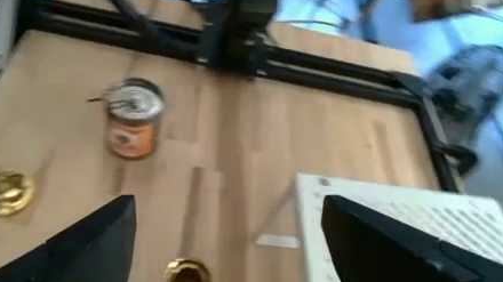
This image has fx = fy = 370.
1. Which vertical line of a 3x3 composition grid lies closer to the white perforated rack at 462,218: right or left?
Right
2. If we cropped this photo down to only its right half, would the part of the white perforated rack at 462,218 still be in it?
Yes
